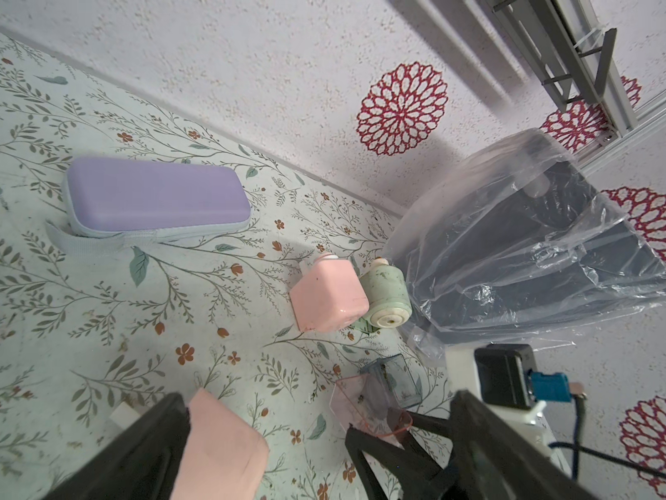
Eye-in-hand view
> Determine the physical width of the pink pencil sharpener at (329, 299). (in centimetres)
8.4 cm
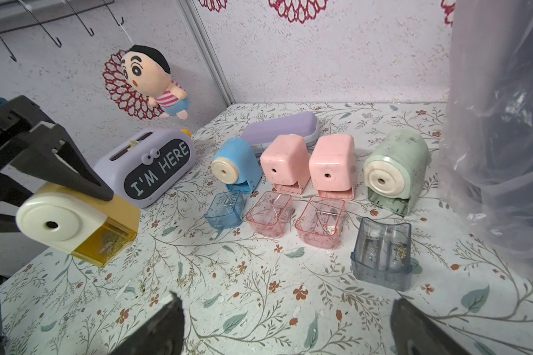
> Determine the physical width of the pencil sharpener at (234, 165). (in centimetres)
8.9 cm
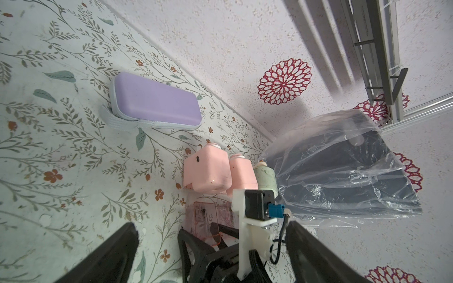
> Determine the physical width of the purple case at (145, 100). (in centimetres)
7.1 cm
